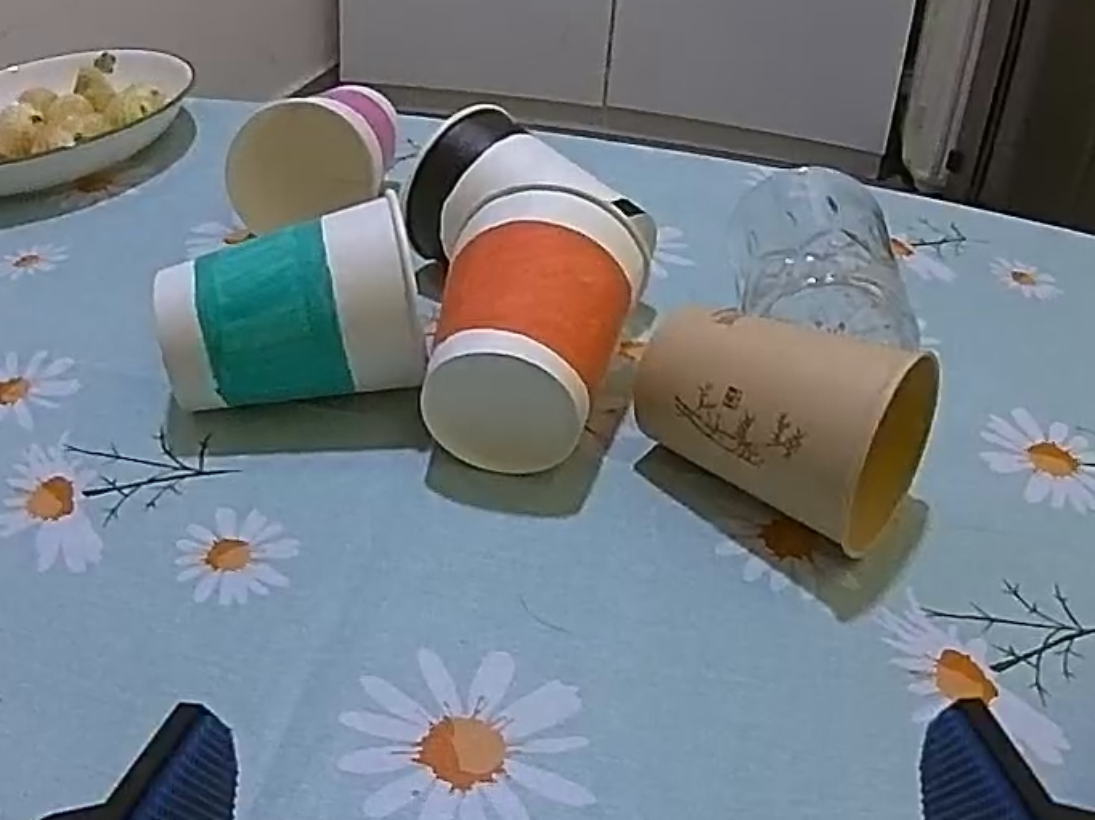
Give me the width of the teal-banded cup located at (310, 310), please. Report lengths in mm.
59 mm
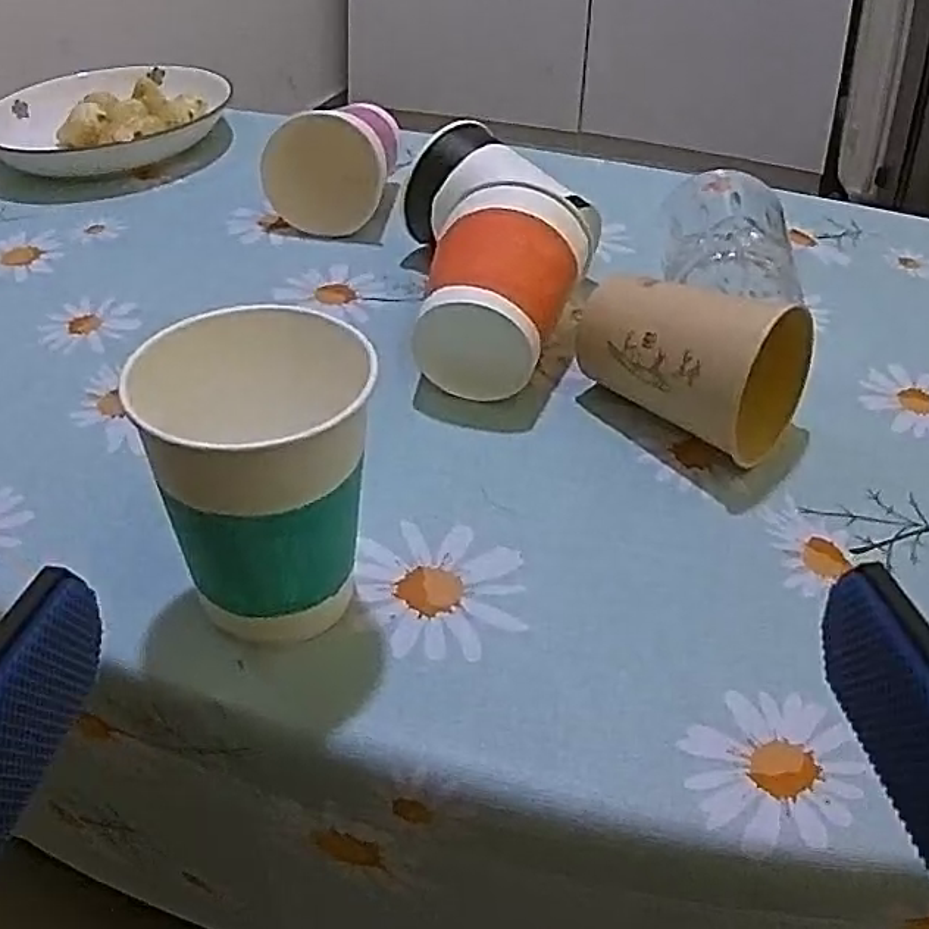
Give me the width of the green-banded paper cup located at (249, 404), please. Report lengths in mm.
61 mm
